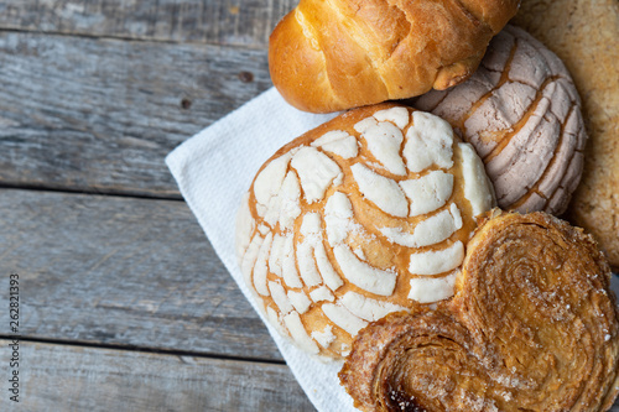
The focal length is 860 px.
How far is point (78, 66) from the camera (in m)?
0.511
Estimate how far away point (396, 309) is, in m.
0.384
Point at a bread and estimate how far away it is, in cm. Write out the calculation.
Position in the image: (358, 223)
Edges: (259, 304), (457, 141)
Span in the image = √((457 - 259)² + (304 - 141)²) = 256 px
True span ≈ 11.5 cm
Depth = focal length × true span / span in the image = 860 × 11.5 / 256 = 38.6 cm
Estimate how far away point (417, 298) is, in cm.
38.2
